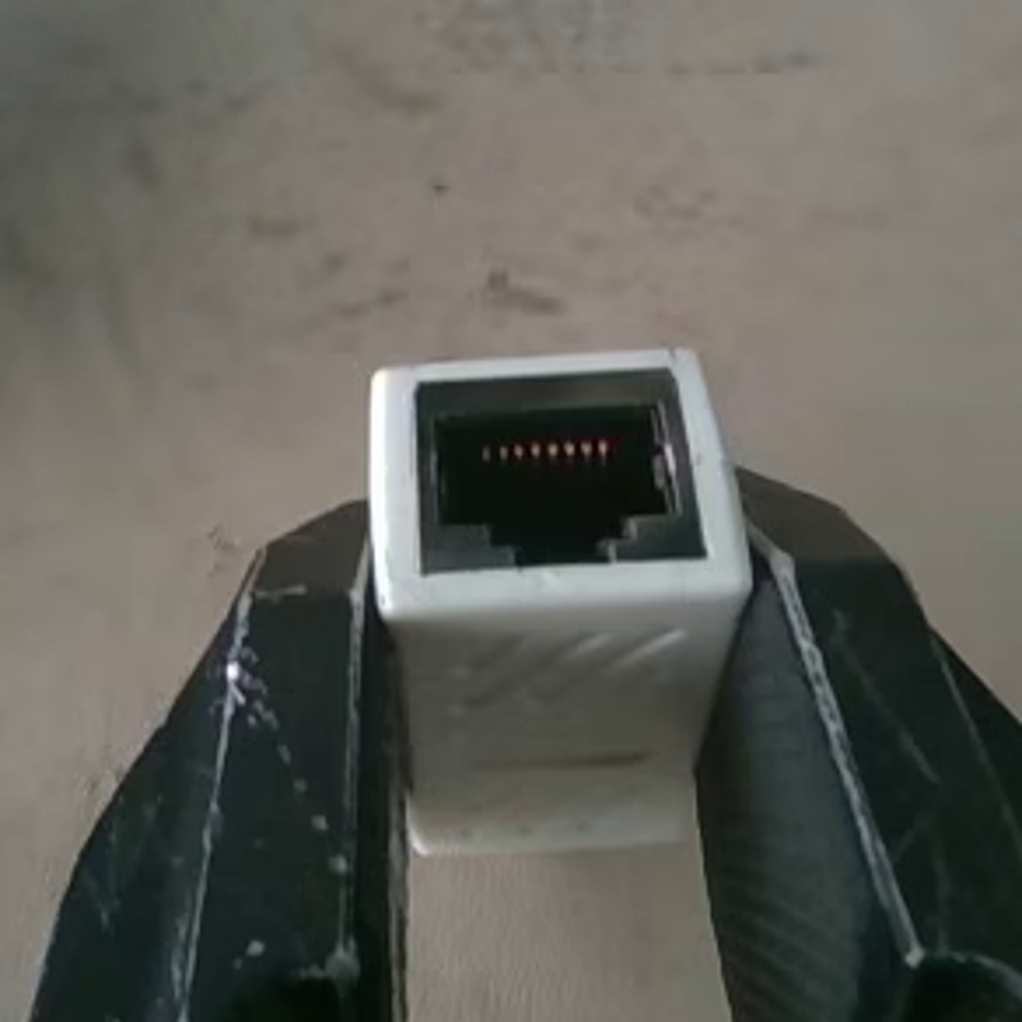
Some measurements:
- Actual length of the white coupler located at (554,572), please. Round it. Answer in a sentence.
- I'd put the white coupler located at (554,572) at 3 centimeters.
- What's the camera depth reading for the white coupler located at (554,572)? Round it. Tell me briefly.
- Estimated at 8 centimeters.
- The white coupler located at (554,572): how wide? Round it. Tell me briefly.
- roughly 2 centimeters
